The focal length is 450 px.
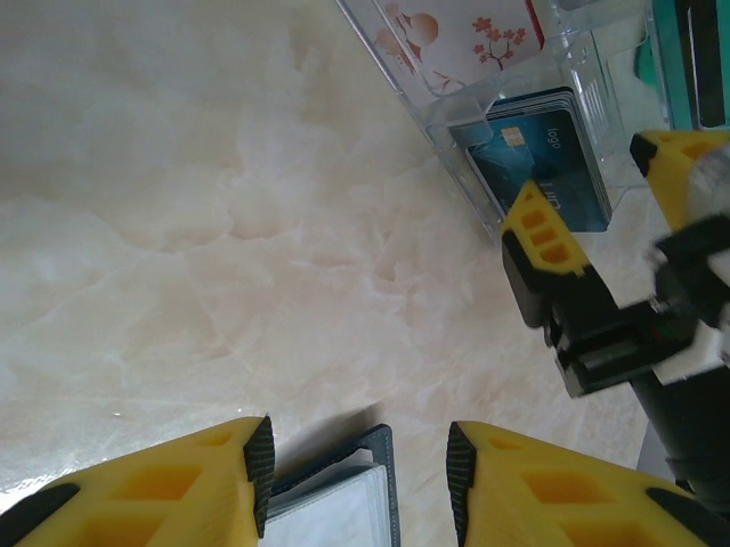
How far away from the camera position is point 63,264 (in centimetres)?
12.6

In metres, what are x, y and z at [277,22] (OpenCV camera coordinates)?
(-0.027, -0.087, 0.152)

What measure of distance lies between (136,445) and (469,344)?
0.188 metres

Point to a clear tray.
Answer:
[451,114]

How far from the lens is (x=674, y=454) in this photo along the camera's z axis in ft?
0.536

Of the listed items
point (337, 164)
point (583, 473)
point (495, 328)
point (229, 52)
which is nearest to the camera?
point (583, 473)

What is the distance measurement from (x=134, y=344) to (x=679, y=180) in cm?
21.9

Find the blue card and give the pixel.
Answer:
(536, 160)

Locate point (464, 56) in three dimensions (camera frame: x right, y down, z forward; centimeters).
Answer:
(4.3, -8.8, 17.7)

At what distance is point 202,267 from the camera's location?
0.153m

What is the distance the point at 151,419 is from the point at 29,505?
0.327 ft

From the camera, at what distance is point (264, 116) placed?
0.156m

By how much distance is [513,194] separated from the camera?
0.232 metres

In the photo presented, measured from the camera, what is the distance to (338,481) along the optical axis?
0.191 meters

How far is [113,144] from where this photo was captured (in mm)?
128

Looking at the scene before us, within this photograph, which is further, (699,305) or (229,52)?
(229,52)

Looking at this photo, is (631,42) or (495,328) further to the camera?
(631,42)

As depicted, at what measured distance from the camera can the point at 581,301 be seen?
0.539ft

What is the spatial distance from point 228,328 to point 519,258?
12.0cm
